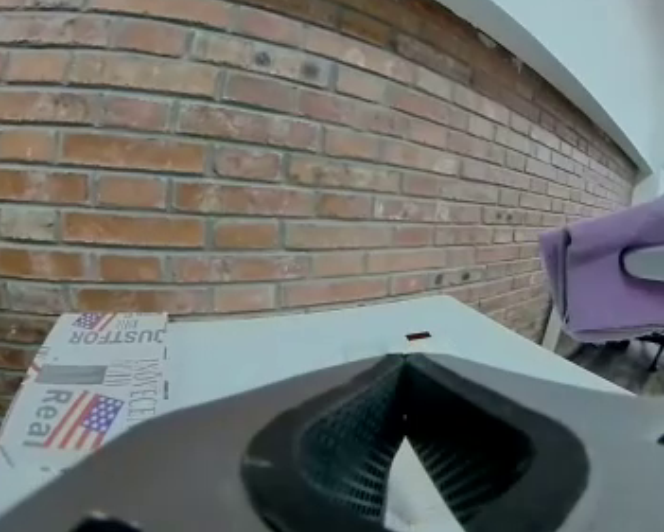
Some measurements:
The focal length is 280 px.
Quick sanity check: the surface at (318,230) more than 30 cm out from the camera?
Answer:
yes
